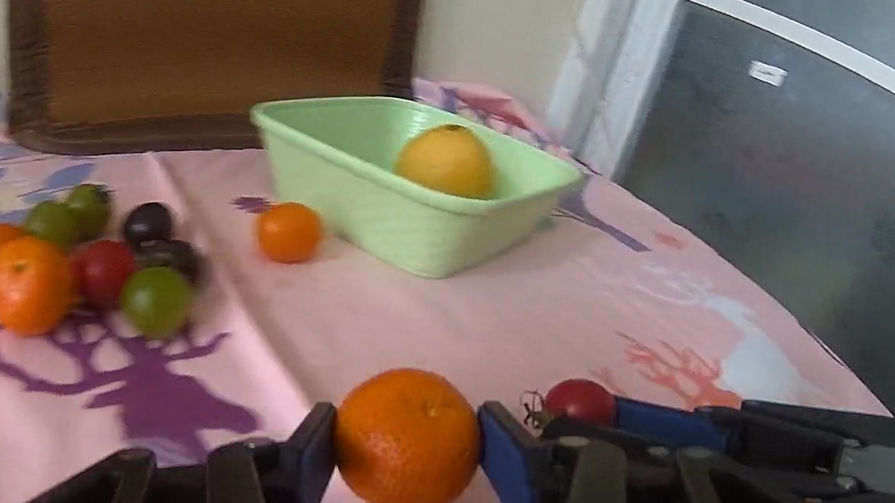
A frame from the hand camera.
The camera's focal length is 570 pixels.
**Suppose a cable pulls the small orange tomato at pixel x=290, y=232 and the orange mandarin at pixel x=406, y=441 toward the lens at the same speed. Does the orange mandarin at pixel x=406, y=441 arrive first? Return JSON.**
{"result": "yes"}

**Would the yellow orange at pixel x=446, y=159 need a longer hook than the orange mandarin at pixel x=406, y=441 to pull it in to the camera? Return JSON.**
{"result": "yes"}

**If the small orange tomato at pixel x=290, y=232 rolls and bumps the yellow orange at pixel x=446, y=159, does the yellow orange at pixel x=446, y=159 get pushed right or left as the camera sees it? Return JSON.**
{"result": "right"}

